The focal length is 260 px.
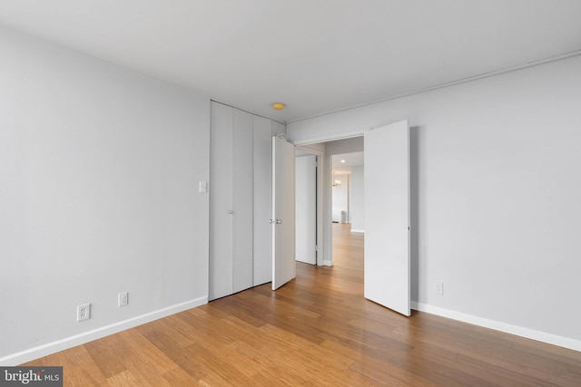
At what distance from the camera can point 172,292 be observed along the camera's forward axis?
2.84 m

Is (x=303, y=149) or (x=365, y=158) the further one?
(x=303, y=149)

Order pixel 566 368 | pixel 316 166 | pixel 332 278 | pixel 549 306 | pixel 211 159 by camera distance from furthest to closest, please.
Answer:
pixel 316 166, pixel 332 278, pixel 211 159, pixel 549 306, pixel 566 368

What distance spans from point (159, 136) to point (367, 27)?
7.23 ft

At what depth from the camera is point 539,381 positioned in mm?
1805

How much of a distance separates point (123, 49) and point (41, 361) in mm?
2538

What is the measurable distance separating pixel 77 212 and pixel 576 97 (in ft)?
14.3

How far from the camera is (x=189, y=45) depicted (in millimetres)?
2150

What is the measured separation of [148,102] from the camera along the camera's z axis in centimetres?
270

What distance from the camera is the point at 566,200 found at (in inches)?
88.9

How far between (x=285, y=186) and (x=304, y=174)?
1425mm

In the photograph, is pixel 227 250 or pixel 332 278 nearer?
pixel 227 250

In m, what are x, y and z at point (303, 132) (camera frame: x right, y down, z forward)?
(0.21, -0.96, 4.15)

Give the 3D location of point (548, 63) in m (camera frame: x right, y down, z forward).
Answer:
(2.32, -1.16, 2.36)

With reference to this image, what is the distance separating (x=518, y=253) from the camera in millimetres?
2447

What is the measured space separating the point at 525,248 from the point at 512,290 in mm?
411

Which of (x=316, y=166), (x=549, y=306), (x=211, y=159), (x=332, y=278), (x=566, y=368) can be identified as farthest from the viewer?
(x=316, y=166)

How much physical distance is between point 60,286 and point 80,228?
1.55 feet

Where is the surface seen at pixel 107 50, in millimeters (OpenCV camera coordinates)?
(-1545, -1212, 2227)

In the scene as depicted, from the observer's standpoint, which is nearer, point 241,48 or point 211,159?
point 241,48

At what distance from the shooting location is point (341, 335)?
239 cm

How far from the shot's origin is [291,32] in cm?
196

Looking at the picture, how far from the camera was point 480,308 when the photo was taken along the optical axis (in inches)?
103
